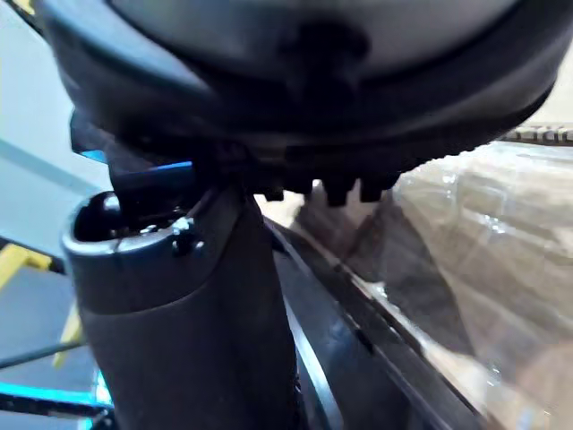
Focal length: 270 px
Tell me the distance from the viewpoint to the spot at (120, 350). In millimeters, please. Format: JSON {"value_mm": 63}
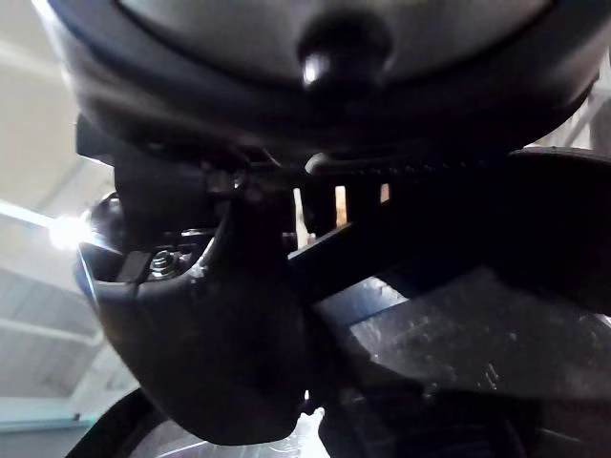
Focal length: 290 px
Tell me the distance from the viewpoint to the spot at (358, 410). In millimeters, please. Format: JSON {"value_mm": 79}
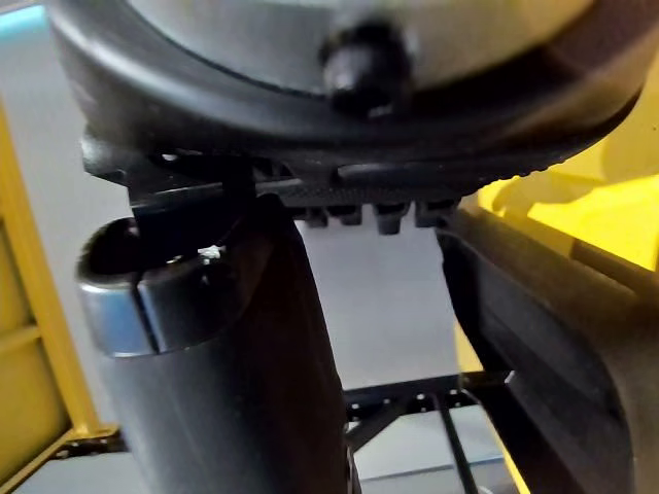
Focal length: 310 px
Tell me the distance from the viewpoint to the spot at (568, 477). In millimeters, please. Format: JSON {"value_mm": 73}
